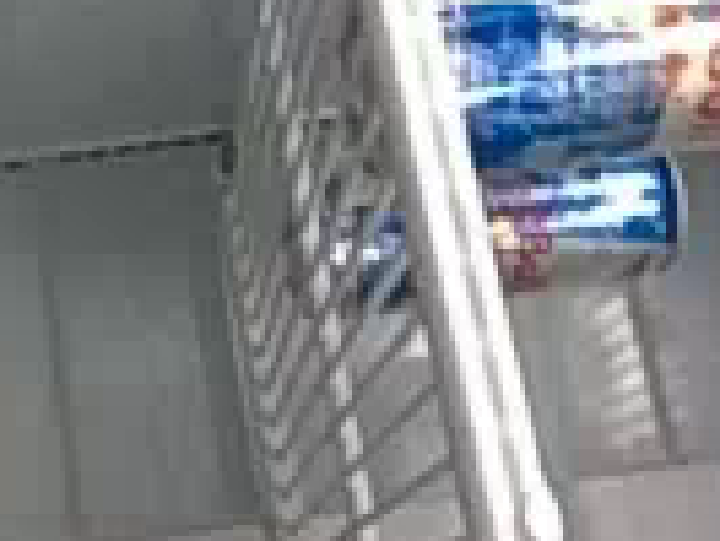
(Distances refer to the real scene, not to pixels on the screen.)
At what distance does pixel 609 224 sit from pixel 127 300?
9.98 inches

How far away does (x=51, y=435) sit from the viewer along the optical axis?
1.856 ft

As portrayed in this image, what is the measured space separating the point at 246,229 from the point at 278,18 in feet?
0.541

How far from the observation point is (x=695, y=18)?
29.9 cm

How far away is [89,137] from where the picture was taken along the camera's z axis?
55.9cm

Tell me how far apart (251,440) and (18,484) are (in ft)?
0.386

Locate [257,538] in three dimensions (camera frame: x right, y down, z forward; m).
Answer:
(-0.049, 0.126, 0.547)

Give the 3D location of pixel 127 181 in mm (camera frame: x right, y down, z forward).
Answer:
(-120, -46, 600)

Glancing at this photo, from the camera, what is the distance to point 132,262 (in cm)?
59.9

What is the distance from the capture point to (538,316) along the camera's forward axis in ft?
2.058

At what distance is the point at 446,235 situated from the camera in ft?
0.793

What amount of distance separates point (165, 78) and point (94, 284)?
0.123 m

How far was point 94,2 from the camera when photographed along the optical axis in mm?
453

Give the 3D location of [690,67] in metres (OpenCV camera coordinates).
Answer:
(0.073, -0.046, 0.300)

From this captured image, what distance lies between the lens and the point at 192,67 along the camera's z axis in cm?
52.1

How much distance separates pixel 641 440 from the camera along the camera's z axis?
24.28 inches

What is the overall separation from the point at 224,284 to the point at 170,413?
0.073 metres

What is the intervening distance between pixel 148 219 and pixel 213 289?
5.0 cm
